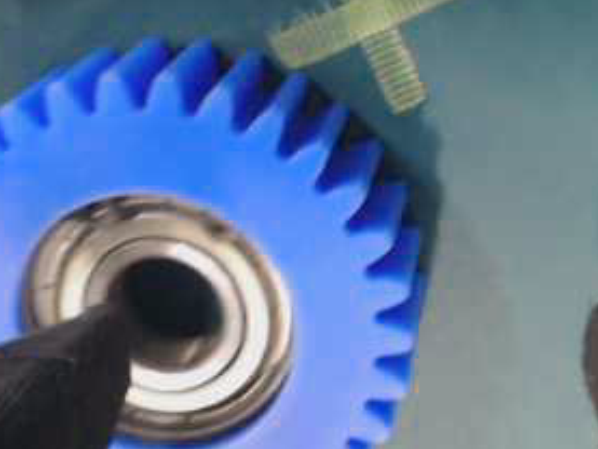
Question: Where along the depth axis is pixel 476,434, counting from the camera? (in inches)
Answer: approximately 7.3 inches

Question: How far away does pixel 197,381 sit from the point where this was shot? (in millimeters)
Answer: approximately 174 millimeters

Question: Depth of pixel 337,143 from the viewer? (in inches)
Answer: approximately 6.9 inches

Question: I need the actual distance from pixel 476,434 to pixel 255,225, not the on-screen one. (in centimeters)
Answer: approximately 4.7 centimeters

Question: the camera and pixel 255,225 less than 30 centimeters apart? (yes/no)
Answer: yes

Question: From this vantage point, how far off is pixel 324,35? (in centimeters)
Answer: approximately 17.3 centimeters

